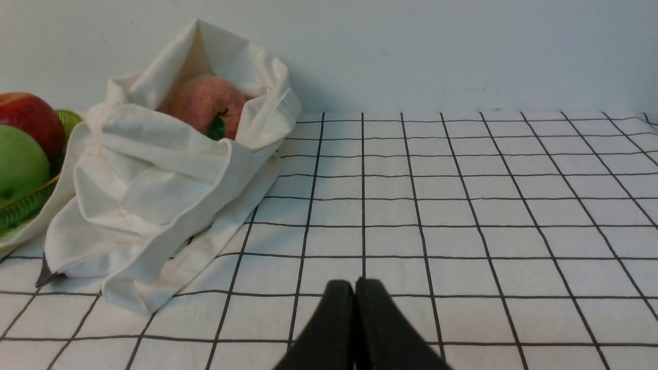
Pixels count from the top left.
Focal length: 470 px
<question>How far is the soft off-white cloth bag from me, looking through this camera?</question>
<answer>374mm.</answer>
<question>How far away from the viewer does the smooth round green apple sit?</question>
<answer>425mm.</answer>
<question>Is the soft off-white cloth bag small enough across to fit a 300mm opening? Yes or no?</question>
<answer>Yes.</answer>
